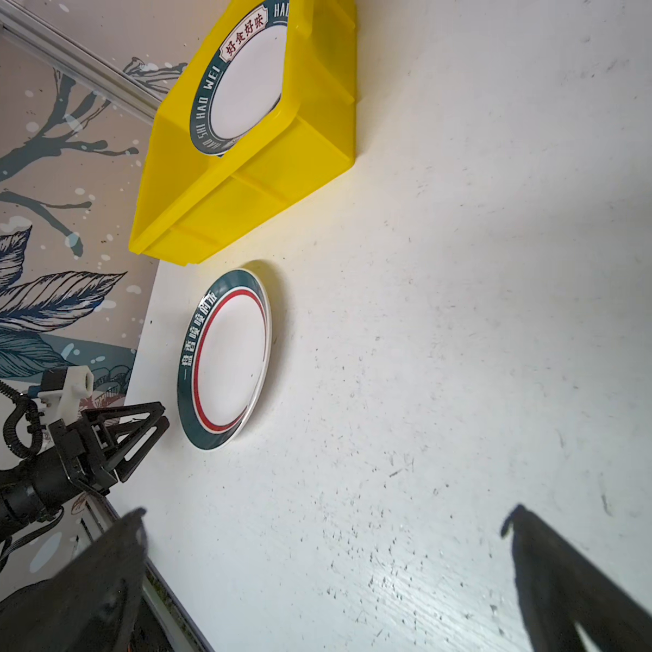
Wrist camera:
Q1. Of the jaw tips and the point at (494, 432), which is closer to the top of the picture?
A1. The point at (494, 432) is nearer the top of the picture than the jaw tips.

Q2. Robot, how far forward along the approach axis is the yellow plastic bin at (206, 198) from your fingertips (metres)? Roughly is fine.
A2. Approx. 0.36 metres.

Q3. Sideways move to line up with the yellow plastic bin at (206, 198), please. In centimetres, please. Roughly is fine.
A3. Should be 13 centimetres to the left.

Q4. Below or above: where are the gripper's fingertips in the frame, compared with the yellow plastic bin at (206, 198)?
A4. In the frame, the gripper's fingertips are below the yellow plastic bin at (206, 198).

